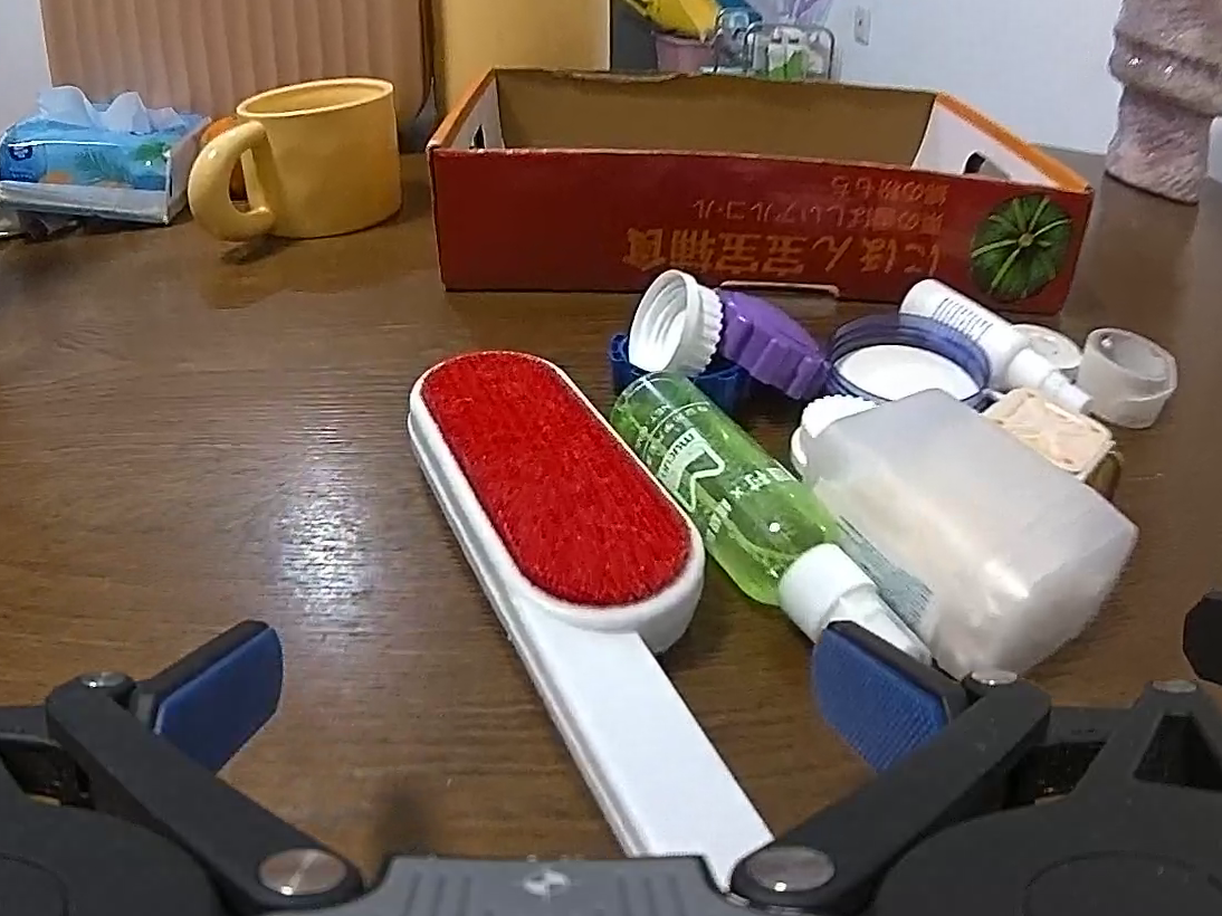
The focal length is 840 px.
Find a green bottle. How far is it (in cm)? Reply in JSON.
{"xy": [766, 533], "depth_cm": 21.2}
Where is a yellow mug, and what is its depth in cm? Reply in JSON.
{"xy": [314, 150], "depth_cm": 43.2}
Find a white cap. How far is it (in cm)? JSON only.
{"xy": [674, 336], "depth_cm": 28.3}
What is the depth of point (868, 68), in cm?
177.8
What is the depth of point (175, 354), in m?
0.353
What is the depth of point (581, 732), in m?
0.170
